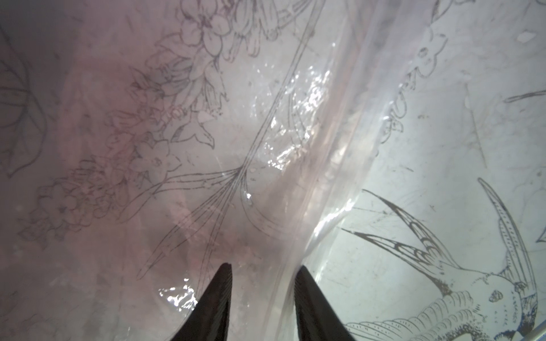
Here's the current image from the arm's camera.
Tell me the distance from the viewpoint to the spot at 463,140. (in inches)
It's roughly 3.8 in from the lens.

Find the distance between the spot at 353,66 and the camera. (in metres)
0.086 m, roughly.

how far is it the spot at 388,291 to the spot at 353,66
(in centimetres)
About 12.0 cm, straight-line.

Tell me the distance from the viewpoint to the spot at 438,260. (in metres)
Roughly 0.110 m.

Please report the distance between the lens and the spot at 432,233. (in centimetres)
Approximately 10.6 cm.

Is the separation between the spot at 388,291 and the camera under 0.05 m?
No

